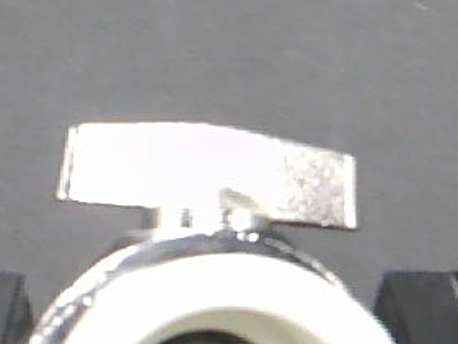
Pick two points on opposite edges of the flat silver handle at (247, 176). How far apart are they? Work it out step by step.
True span ~ 5.8 cm
Opposite edges: (61, 176), (354, 176)
Span in the image = 354 - 61 = 293 px
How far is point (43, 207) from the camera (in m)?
0.445
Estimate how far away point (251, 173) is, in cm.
14.5
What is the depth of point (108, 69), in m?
0.515
